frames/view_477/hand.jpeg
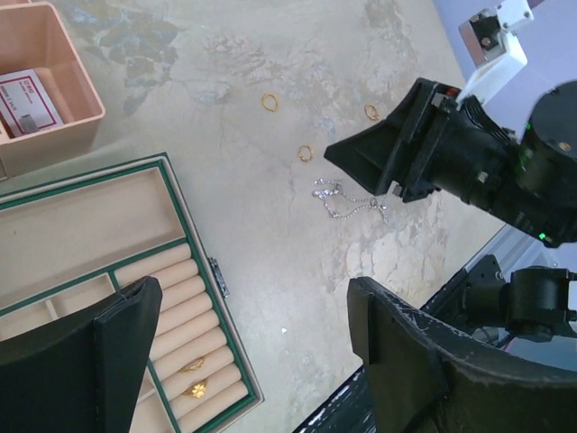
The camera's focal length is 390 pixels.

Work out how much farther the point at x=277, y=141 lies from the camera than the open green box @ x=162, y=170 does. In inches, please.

5.4 inches

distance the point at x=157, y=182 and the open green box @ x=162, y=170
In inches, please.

0.5 inches

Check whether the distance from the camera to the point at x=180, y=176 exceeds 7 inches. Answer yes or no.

Yes

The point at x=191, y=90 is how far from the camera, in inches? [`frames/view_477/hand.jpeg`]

15.8 inches

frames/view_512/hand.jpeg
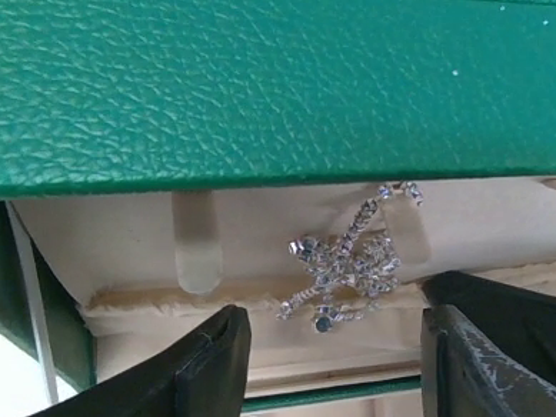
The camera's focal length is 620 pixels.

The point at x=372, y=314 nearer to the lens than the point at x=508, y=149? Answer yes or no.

No

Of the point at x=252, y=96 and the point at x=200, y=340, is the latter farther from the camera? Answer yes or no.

Yes

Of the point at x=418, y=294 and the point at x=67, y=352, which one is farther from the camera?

The point at x=418, y=294

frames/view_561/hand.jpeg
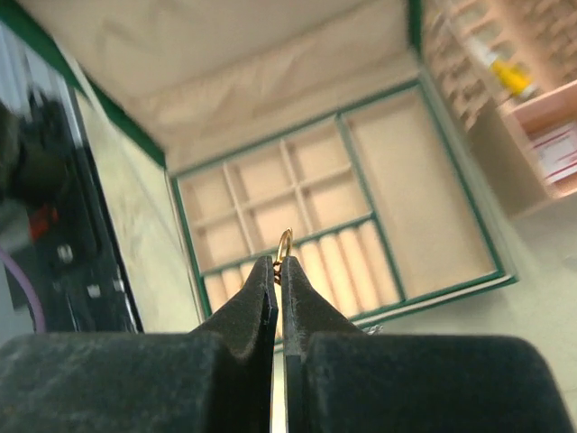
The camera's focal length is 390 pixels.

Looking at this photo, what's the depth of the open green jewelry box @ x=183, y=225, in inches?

12.6 inches

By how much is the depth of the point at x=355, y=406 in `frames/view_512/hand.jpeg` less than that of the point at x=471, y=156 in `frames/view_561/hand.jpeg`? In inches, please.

3.5 inches

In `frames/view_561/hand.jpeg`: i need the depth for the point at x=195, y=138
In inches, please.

12.9 inches

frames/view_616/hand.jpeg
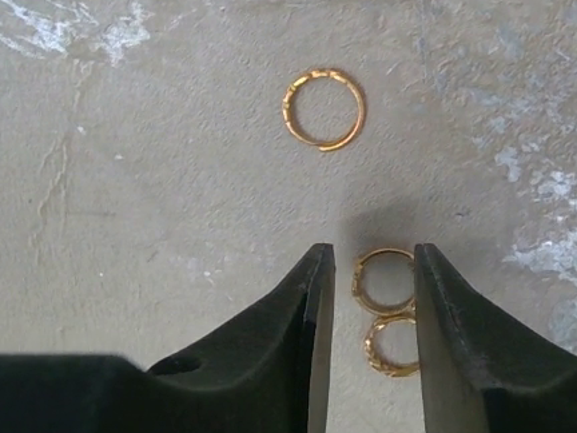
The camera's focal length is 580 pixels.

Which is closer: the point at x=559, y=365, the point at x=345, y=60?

The point at x=559, y=365

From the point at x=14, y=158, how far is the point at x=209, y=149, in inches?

2.2 inches

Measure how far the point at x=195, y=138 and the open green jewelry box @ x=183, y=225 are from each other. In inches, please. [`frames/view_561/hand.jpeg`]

2.9 inches

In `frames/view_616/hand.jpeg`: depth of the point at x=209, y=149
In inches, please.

6.4 inches

